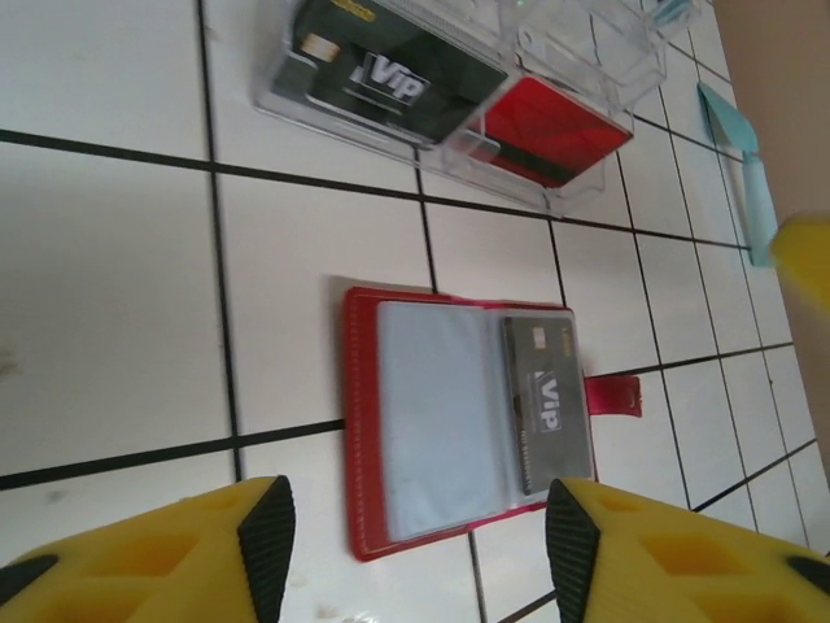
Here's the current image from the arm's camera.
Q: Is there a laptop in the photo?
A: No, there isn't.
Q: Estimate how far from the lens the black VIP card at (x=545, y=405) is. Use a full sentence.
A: The range from the camera to the black VIP card at (x=545, y=405) is 10.3 inches.
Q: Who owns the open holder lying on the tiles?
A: The photo can't show who owns the holder, so I can't tell.
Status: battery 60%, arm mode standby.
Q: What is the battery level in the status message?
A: The battery level is 60%.
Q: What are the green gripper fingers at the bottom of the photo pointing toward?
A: The gripper fingers are yellow and black, not green, and they point toward the open holder on the tiles.
